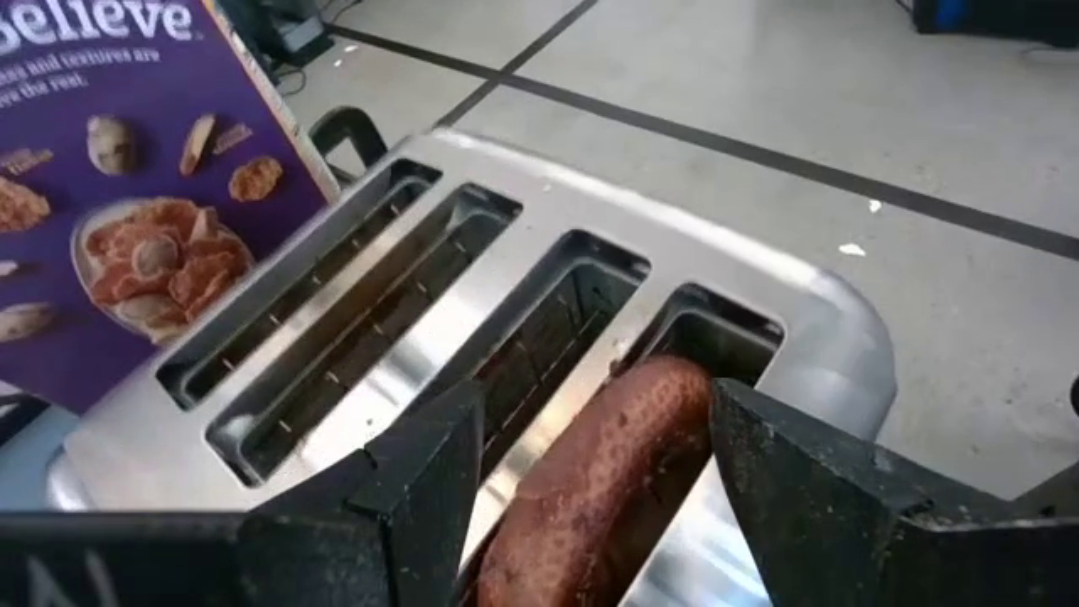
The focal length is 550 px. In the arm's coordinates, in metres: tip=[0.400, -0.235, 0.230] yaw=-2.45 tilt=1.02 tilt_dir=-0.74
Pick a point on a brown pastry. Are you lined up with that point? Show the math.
Brown pastry: pixel (607, 456)
Spot straight below the gripper: (615, 463)
Error right in the picture ≈ -0.002 m
Error up in the picture ≈ 0.003 m
Picture right, in the arm's axes = (cos(yaw), sin(yaw)) = (cos(-2.45), sin(-2.45)) = (-0.770, -0.638)
Picture up, in the arm's axes = (-sin(yaw), cos(yaw)) = (0.638, -0.770)
Move = error right · picture right + error up · picture up = -0.002 · (-0.770, -0.638) + 0.003 · (0.638, -0.770) = (0.003, -0.001) m
Goal = tip + move = (0.400, -0.235) + (0.003, -0.001) = (0.403, -0.236) m
Distance to move = √(0.003² + (-0.001)²) = 0.003 m
Lined up (within 0.02 m)? 0.003 < 0.02, so yes
